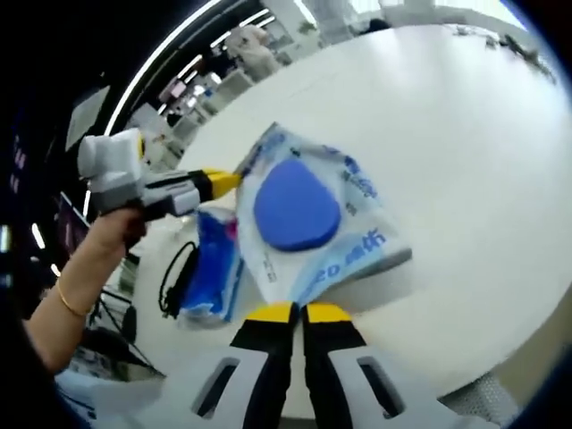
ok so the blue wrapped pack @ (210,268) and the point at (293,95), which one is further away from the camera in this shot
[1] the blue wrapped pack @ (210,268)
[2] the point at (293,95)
2
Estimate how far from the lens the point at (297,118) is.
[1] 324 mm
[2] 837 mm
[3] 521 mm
1
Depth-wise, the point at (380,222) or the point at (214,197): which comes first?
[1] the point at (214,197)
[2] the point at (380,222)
2
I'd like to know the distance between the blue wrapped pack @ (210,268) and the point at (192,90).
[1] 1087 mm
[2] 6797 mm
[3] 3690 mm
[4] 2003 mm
3
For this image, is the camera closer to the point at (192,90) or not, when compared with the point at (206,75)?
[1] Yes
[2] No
2
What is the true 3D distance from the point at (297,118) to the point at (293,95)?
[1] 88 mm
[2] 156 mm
2
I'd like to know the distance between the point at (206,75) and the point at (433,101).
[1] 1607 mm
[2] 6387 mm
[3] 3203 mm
3
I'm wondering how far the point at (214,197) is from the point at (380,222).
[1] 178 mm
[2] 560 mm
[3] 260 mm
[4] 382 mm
1
